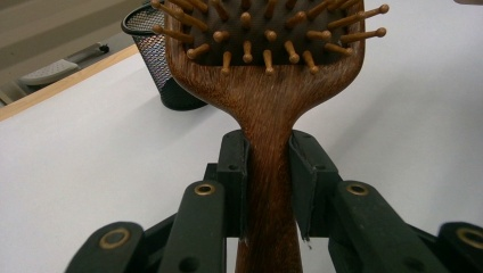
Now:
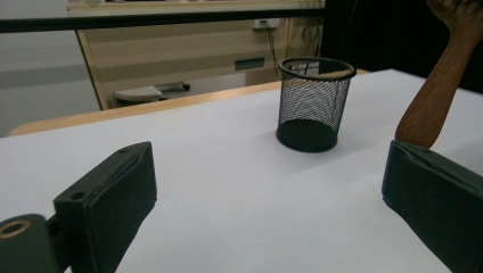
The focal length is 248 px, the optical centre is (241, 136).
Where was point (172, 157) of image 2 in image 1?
[47, 163]
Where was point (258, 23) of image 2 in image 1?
out of view
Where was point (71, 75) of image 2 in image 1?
out of view
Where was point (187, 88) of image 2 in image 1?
[106, 49]
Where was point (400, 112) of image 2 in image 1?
hidden
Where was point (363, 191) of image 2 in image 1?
hidden
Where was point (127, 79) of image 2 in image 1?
[19, 62]
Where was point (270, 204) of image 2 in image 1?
[151, 184]
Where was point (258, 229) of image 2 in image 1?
[137, 217]
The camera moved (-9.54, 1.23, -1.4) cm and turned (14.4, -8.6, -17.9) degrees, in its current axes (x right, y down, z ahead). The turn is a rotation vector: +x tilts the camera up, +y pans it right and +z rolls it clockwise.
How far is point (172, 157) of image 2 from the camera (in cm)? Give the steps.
Match in image 1: (47, 163)
Lens distortion: small
Corrected for the turn = (47, 163) rotated by (-14.4, 8.6, 17.9) degrees = (88, 169)
Shift in x = 88 − 172 = -84 px
Pixels from centre = 88 − 241 = -153 px
Depth = (focal length × move right − pixels from centre × move ahead) ÷ shift = (248 × (-9.54) − (-153) × (-1.4)) ÷ (-84) = (-2365.92 − 214.2) ÷ (-84) = -2580.12 ÷ (-84) = 30.7 cm
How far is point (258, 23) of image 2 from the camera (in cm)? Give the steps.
Match in image 1: out of view, so can't triangulate
Depth by eye ≈ 148.9 cm
